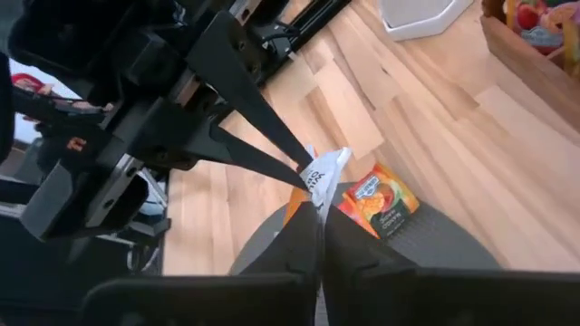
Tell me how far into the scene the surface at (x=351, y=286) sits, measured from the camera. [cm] That's 6.5 cm.
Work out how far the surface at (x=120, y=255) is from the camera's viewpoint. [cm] Roughly 218.5 cm.
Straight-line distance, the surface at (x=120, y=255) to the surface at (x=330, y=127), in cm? Around 232.1 cm, point to point.
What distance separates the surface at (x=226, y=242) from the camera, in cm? Around 46.4 cm.
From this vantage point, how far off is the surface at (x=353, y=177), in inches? 14.1 in from the camera.
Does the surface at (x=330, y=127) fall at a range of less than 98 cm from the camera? Yes
